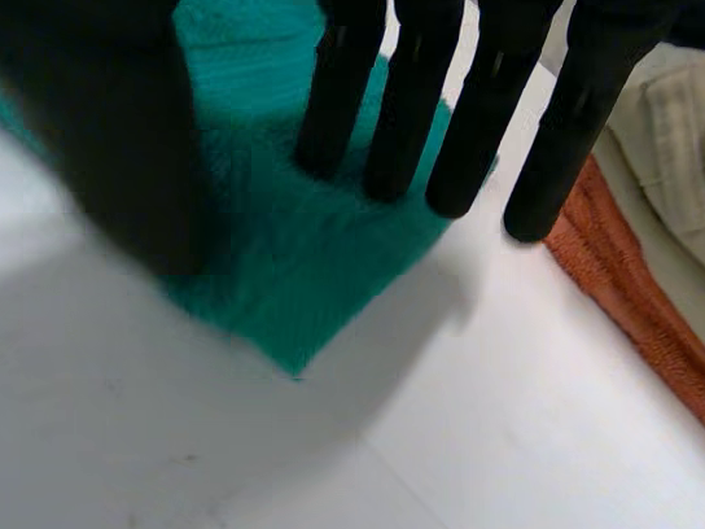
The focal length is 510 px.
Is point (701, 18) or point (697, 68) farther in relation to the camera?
point (701, 18)

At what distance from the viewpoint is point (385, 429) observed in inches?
5.04

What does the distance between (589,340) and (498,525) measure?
107 mm

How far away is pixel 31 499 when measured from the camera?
0.270ft

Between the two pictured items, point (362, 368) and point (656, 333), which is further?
point (656, 333)

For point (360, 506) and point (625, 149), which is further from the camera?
point (625, 149)

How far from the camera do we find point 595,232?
8.83 inches

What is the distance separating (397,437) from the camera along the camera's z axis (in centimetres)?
12.8

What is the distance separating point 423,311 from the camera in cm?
16.4

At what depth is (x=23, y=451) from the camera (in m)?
0.09

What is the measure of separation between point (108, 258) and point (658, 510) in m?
0.18

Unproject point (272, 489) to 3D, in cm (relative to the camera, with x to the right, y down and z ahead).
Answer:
(-1.6, 4.6, 10.4)

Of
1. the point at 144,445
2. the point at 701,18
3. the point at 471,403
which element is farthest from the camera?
the point at 701,18

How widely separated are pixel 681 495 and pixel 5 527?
0.20m

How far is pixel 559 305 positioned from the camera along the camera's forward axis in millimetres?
213

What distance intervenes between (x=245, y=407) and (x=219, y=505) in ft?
0.07

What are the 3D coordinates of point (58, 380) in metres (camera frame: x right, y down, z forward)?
(-0.055, 0.022, 0.095)

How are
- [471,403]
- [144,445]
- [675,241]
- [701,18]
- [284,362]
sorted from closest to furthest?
[144,445]
[284,362]
[471,403]
[675,241]
[701,18]

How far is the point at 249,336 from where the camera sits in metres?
0.12

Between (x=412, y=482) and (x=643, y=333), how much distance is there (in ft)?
0.49

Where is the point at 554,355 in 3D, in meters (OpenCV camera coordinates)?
(0.075, 0.034, 0.188)

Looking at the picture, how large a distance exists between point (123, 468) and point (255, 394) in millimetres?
32

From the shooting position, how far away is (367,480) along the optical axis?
11.6 cm
